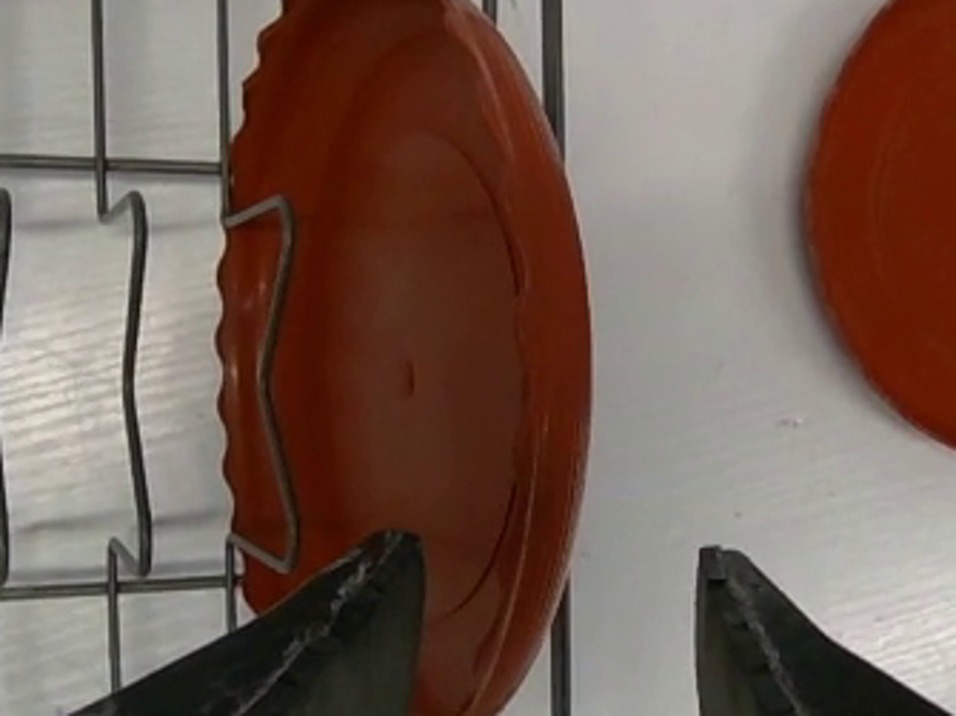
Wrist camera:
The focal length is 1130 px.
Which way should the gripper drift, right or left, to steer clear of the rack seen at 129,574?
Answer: right
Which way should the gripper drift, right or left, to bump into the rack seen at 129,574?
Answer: left
